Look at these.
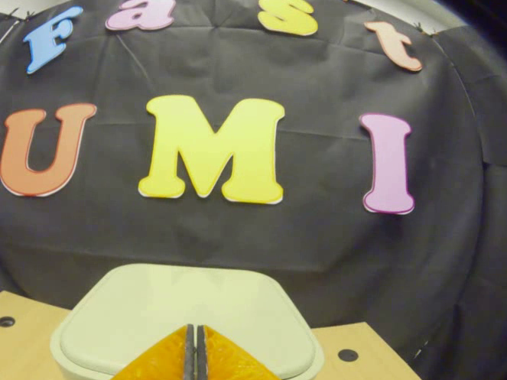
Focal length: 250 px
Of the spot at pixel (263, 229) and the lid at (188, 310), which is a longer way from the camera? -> It's the spot at pixel (263, 229).
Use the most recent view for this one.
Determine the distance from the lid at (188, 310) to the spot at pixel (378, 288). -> About 25.0 inches.
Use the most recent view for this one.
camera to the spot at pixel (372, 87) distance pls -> Approximately 23.9 inches.
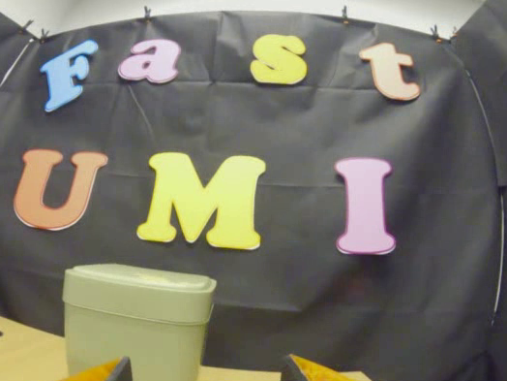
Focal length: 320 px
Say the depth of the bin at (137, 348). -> Roughly 12.2 inches.
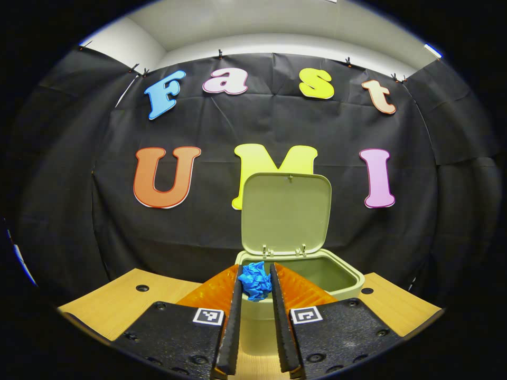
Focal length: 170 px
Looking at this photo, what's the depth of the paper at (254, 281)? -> I'd say 4.3 inches.
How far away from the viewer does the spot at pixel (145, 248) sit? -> I'd estimate 21.7 inches.
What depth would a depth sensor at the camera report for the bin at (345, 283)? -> Around 8.5 inches.
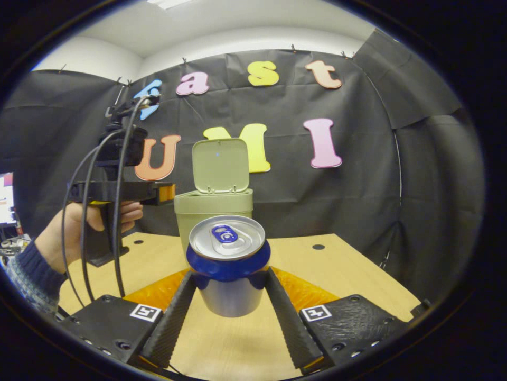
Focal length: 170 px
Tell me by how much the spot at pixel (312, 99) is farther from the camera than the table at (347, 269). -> The spot at pixel (312, 99) is 13.8 inches farther back.
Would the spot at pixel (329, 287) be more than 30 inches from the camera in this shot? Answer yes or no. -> no
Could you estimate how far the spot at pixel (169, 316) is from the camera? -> About 2.3 inches.
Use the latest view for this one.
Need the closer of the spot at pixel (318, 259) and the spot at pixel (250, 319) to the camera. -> Looks like the spot at pixel (250, 319).
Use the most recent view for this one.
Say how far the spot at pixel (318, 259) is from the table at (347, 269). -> About 5.0 inches, straight-line.
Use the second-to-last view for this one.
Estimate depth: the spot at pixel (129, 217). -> Roughly 21.9 inches from the viewpoint.
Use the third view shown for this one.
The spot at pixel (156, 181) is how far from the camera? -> Approximately 23.7 inches.
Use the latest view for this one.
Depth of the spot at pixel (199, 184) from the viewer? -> Roughly 22.3 inches.
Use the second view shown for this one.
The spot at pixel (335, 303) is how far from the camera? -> The camera is 29.5 inches from the spot at pixel (335, 303).
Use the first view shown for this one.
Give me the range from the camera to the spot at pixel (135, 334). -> Somewhere near 5.0 inches.
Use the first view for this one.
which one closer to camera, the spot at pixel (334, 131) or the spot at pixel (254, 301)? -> The spot at pixel (254, 301).
